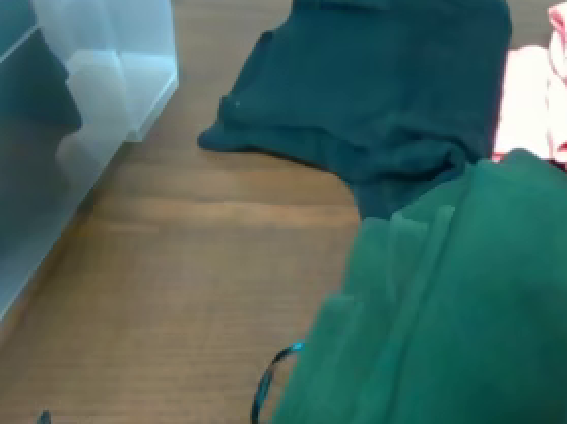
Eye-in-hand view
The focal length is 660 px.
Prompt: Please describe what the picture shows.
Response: The picture shows green, dark teal, and pink and white pieces of fabric on a brown, wood-grained surface, with a translucent container at the left.

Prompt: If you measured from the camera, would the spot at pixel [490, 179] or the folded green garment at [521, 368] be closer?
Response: the folded green garment at [521, 368]

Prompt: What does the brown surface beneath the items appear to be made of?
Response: The brown surface appears to be made of wood or a wood-effect material.

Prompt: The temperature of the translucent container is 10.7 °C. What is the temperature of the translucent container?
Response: The temperature of the translucent container is 10.7 °C.

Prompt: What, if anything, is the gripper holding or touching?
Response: A dark, curved piece at the bottom edge meets the green fabric, but it is not clear whether the gripper is holding it.

